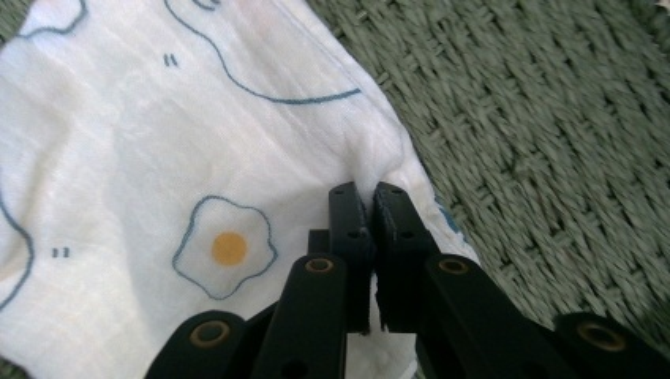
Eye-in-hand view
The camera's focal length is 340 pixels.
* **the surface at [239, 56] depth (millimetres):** 93
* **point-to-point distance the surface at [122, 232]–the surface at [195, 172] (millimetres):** 27
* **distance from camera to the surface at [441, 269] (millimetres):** 69
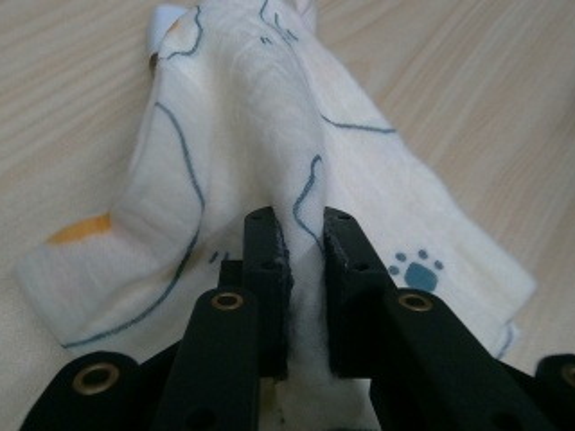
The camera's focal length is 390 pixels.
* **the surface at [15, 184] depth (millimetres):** 117
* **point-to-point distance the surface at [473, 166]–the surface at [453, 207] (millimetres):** 53
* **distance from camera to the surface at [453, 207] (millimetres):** 124
